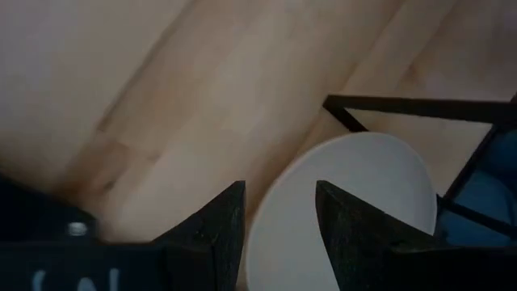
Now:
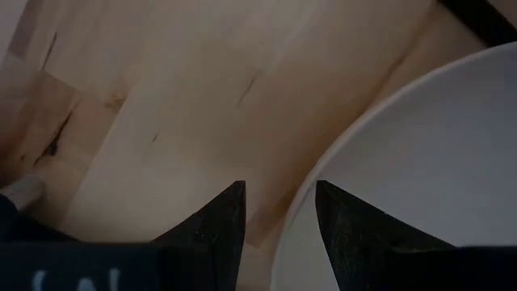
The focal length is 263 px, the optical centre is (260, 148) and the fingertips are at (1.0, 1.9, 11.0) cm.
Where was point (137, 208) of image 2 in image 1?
[158, 221]
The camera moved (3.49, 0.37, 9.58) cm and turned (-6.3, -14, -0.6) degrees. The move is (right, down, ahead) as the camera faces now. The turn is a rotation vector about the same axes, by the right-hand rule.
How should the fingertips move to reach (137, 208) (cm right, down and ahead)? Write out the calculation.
Same point in image 1: (158, 221)
Lens distortion: small
Without the rotation = (158, 221) rotated by (6.3, 14, 0.6) degrees = (228, 187)
Parallax in x = 228 - 137 = 91 px
Pixels from centre = 228 - 260 = -32 px
Depth = (focal length * move right - pixels from centre * move ahead) / parallax = (263 * 3.49 - (-32) * 9.58) / 91 = (917.87 - (-306.56)) / 91 = 1224.43 / 91 = 13.5 cm
Right of the camera = (x - centre x) * depth / focal length = (137 - 260) * 13.5 / 263 = -6.3 cm
Down from the camera = (y - centre y) * depth / focal length = (208 - 148) * 13.5 / 263 = 3.1 cm
From the fingertips = (right, down, depth) - fingertips = (-6.3, 3.1, 13.5) - (1.0, 1.9, 11.0) = (-7.3, 1.2, 2.5) cm
Between the fingers? no
